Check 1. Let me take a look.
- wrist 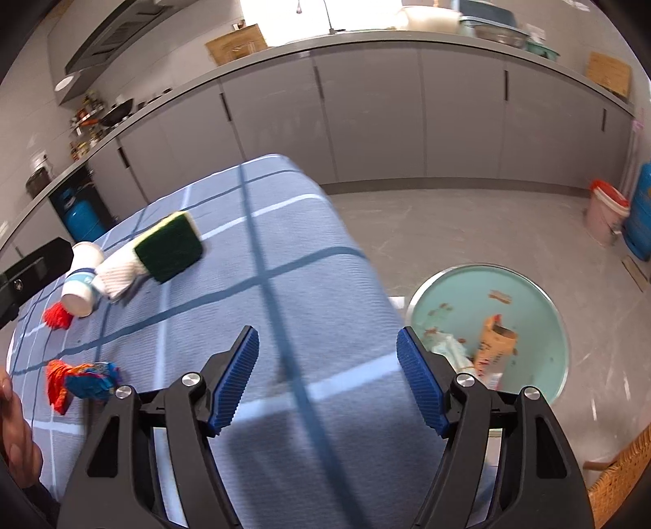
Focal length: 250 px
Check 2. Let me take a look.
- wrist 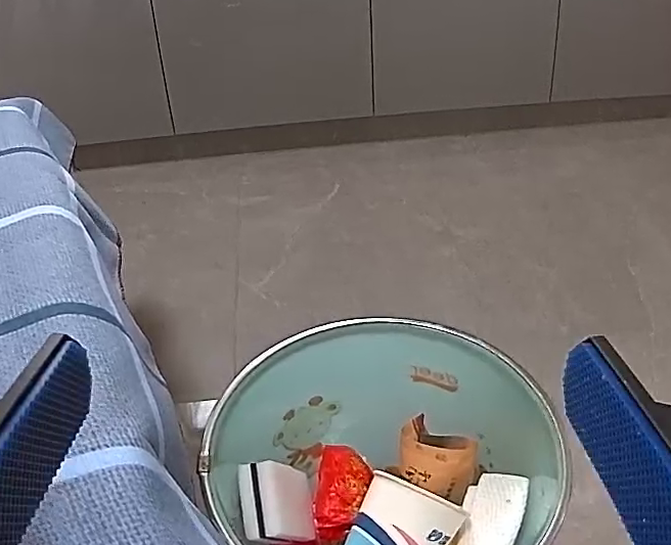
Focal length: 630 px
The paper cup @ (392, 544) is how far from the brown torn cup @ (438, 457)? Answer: Around 92 millimetres.
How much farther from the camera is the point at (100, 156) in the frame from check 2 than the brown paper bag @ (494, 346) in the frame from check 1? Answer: 1042 millimetres.
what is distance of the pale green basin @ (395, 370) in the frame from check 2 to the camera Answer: Around 467 millimetres.
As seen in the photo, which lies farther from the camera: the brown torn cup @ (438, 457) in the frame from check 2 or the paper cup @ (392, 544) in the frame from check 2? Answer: The brown torn cup.
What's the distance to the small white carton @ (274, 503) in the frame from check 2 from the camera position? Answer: Around 403 millimetres.
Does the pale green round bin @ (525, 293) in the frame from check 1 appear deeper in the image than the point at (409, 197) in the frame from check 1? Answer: No.
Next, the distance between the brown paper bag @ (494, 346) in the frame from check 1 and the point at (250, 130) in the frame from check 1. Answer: Around 1175 millimetres.
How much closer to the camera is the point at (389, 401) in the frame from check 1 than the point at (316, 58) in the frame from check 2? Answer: 1093 millimetres.
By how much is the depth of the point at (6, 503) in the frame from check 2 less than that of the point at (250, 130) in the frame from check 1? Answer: 908 millimetres.
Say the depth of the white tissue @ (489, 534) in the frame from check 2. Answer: Around 381 millimetres.
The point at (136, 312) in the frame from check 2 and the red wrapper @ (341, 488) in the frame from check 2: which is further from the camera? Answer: The point at (136, 312) in the frame from check 2.
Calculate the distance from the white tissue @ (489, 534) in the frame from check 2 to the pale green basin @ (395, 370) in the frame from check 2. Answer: Around 143 millimetres.
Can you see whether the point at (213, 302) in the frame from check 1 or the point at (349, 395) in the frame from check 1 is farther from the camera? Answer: The point at (213, 302) in the frame from check 1.
